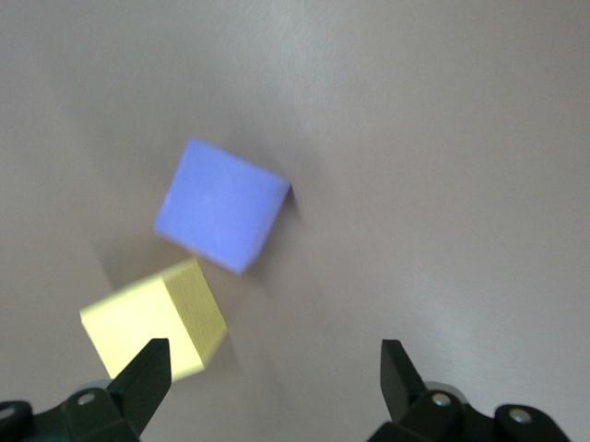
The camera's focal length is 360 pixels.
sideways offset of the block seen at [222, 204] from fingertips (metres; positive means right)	-0.034
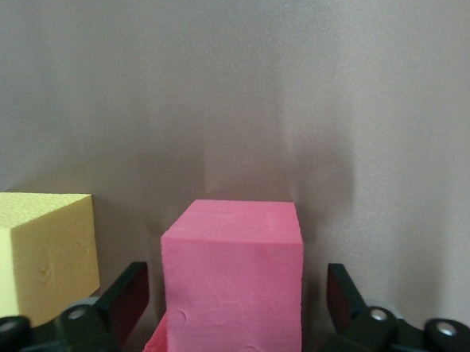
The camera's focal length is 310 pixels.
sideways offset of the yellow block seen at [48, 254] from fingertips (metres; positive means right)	-0.094
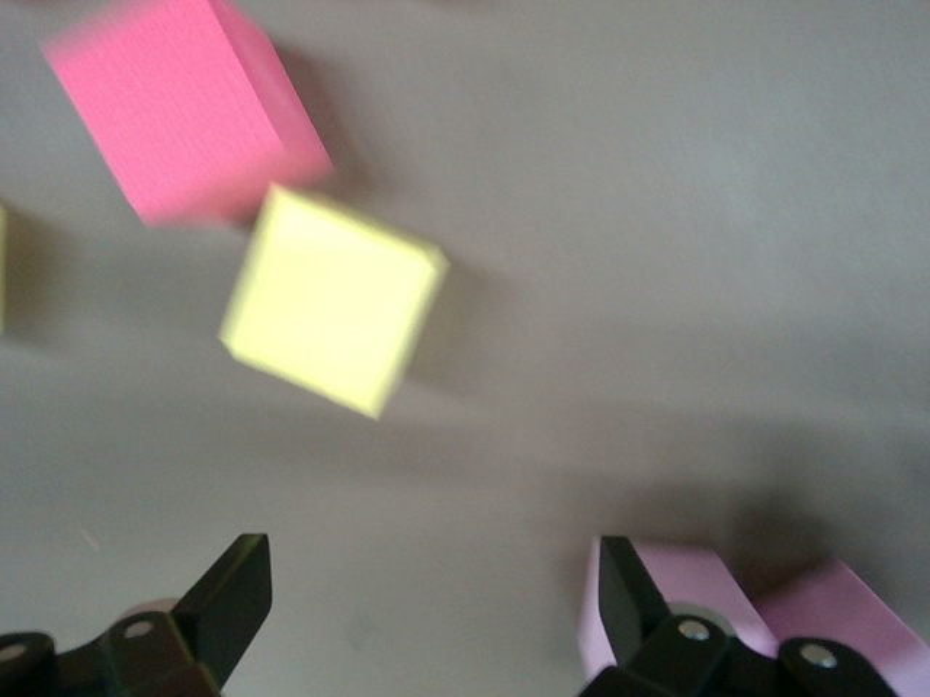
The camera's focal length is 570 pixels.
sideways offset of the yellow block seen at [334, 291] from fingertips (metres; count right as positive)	-0.038
